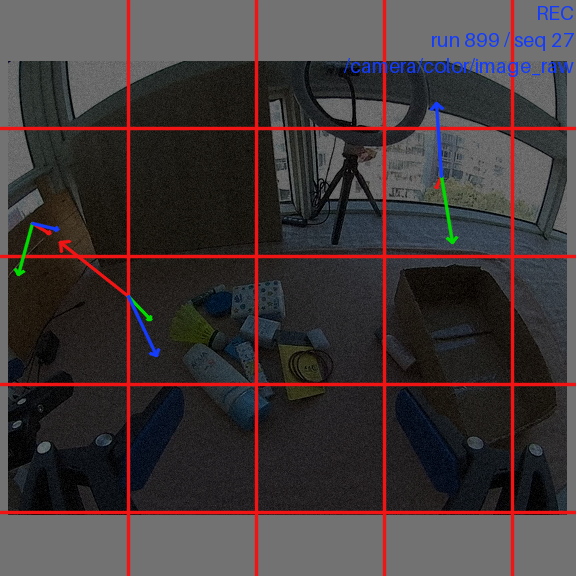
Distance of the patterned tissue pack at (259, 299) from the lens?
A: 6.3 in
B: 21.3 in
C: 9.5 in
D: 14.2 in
D: 14.2 in
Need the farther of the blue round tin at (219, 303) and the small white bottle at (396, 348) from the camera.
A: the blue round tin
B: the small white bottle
A: the blue round tin
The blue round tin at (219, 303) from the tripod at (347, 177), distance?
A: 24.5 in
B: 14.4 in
B: 14.4 in
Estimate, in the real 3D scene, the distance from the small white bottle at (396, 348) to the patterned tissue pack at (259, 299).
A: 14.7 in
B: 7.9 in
B: 7.9 in
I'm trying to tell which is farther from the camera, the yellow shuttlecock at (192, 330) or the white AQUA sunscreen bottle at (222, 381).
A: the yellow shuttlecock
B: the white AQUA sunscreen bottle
A: the yellow shuttlecock
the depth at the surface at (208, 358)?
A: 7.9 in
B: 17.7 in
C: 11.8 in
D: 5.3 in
C: 11.8 in
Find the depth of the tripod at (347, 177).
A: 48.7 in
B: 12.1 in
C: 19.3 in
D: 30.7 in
C: 19.3 in
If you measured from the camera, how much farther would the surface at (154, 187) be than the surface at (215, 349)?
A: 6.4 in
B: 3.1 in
A: 6.4 in
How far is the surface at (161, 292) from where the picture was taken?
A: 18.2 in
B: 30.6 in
A: 18.2 in
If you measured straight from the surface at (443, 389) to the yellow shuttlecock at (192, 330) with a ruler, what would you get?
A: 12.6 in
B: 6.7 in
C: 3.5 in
A: 12.6 in
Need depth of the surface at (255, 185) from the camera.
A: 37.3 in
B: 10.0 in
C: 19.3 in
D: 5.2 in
C: 19.3 in
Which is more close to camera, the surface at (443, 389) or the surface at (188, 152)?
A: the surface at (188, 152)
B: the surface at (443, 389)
B: the surface at (443, 389)
